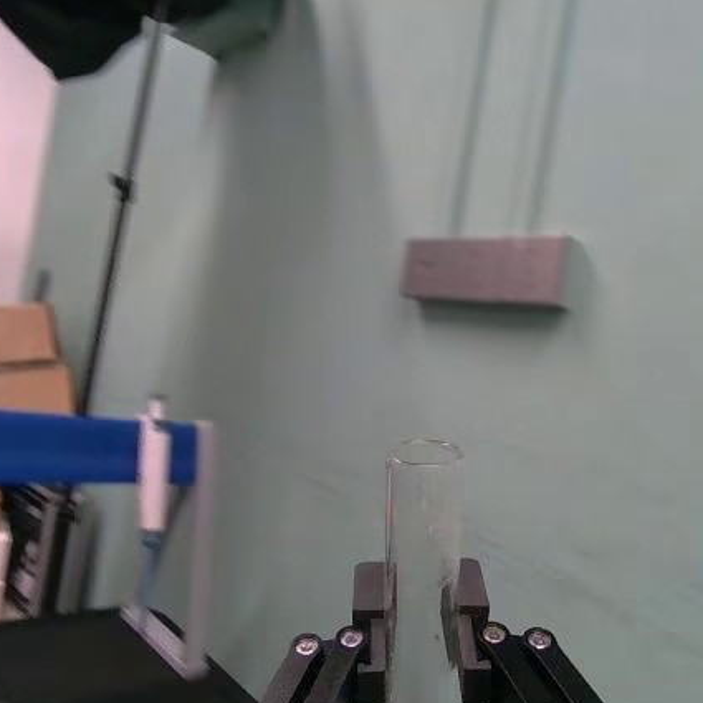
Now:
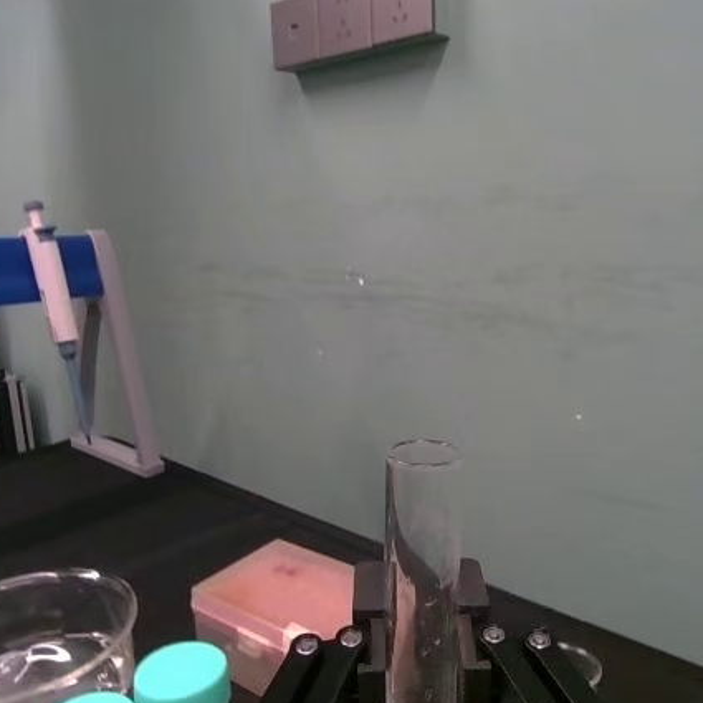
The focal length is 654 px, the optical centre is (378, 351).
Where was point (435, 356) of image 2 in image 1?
[502, 611]
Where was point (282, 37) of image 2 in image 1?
[413, 270]
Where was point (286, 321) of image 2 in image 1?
[357, 527]
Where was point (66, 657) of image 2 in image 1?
out of view
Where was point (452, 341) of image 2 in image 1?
[522, 602]
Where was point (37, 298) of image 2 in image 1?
[134, 480]
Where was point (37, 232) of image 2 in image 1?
[154, 422]
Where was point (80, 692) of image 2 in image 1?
out of view
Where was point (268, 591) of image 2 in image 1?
out of view
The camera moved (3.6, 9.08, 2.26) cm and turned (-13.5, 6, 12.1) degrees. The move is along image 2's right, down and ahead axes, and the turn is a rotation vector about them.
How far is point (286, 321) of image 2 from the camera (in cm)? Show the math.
Same point in image 1: (357, 527)
Lens distortion: small
With the camera's turn undone = (357, 527) rotated by (13.5, -6, -12.1) degrees = (311, 378)
Disparity in y = 378 - 321 = 57 px
Pixels from centre = 378 - 351 = 27 px
Depth = (focal length * move down - pixels from centre * move ahead) / disparity = (654 * 9.08 - 27 * 2.26) / 57 = (5938.32 - 61.02) / 57 = 5877.3 / 57 = 103.1 cm
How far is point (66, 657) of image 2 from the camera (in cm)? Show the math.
Same point in image 1: out of view, so can't triangulate
Depth ~ 29.8 cm
